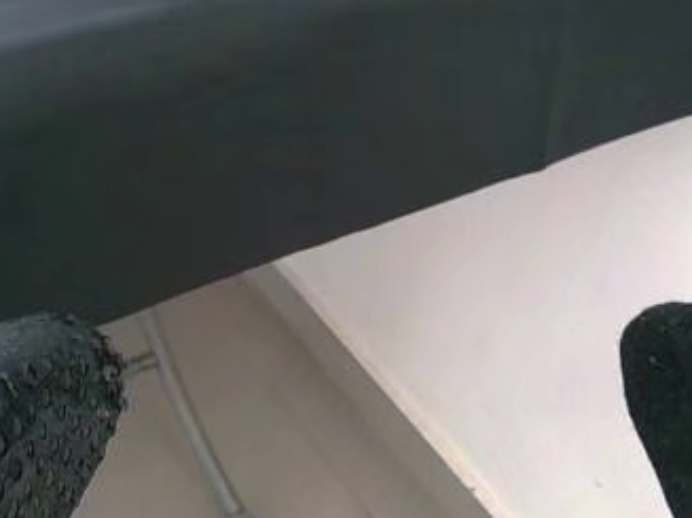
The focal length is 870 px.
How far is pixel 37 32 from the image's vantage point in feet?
0.809

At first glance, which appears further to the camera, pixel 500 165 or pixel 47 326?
pixel 500 165

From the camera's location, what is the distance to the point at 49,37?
0.247 meters

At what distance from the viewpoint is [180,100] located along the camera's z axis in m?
0.275

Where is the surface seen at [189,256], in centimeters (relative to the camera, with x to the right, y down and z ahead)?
(-5.7, -0.1, 31.1)

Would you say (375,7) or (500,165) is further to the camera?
(500,165)

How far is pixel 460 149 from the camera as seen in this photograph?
14.59 inches

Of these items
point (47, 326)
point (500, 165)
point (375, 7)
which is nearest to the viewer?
point (47, 326)

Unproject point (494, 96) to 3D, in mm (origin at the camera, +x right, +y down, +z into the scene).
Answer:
(62, -69, 367)

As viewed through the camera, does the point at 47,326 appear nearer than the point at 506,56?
Yes

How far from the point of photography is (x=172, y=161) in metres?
0.285

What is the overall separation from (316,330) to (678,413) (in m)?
0.952

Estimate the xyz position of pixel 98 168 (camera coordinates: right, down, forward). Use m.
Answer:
(-0.079, -0.029, 0.269)

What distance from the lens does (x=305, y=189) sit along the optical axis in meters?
0.328

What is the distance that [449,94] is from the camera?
350 mm

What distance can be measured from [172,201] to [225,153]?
0.025 m

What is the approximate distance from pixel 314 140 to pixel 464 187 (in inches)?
3.63

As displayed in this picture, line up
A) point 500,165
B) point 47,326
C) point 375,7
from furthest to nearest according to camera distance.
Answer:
point 500,165, point 375,7, point 47,326

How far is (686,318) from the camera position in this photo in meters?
0.095

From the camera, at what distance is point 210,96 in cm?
28.2

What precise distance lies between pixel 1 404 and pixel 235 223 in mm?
246

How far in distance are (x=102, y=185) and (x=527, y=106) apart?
19.8cm

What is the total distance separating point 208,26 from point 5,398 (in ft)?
0.717
